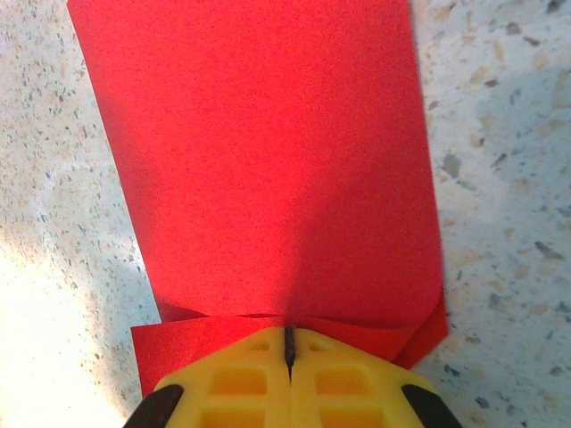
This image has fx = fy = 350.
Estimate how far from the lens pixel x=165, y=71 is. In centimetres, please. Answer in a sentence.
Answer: The depth is 10.1 cm.
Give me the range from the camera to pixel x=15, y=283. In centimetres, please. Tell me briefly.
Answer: Somewhere near 22.2 cm.
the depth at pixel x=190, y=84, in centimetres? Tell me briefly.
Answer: 9.6 cm from the camera.
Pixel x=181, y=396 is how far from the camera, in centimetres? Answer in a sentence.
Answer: The camera is 6.0 cm from pixel x=181, y=396.
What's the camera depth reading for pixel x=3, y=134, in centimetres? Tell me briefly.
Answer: Maybe 18.3 cm.
